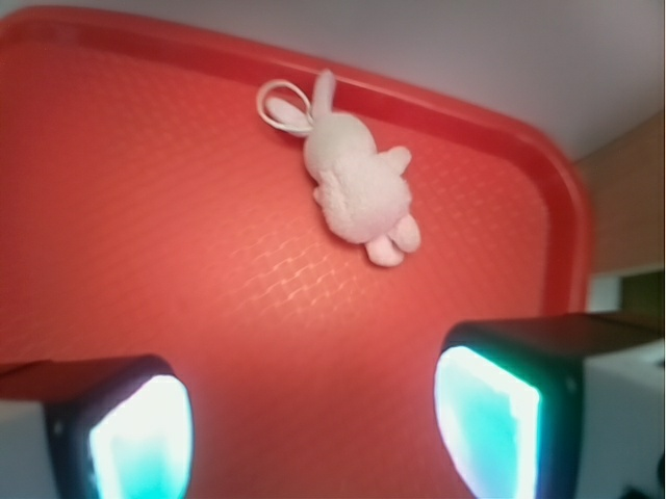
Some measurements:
Prompt: How far does the camera sit from point (171, 233) in cm? Round it.
Response: 17

Prompt: How far from the camera would you say point (50, 88) is in cm? Round it.
Response: 18

Prompt: I want to know how far point (513, 240) is from the camera. [cm] Round it.
Response: 19

Prompt: What distance separates point (171, 233) from point (333, 409) in cm? Round it.
Response: 12

Prompt: What's the depth of point (109, 317) in this frame in cm? Round it.
Response: 16

